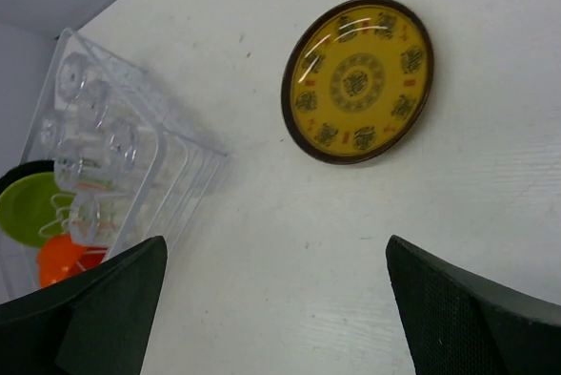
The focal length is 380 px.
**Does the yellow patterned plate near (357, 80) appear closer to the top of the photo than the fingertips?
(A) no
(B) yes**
(B) yes

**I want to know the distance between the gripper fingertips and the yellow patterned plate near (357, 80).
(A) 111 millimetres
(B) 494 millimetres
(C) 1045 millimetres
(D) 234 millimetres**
(D) 234 millimetres

